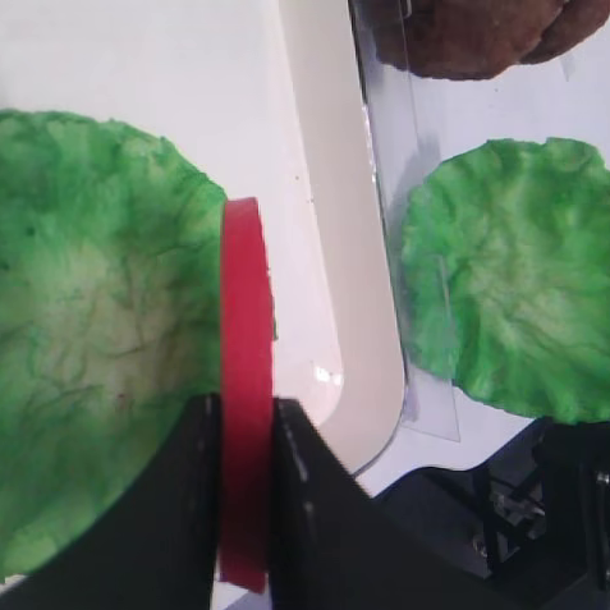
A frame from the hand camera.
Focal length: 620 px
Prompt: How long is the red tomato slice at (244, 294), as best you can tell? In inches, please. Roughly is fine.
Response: 3 inches

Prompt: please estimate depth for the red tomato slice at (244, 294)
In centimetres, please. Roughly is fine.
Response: 11 centimetres

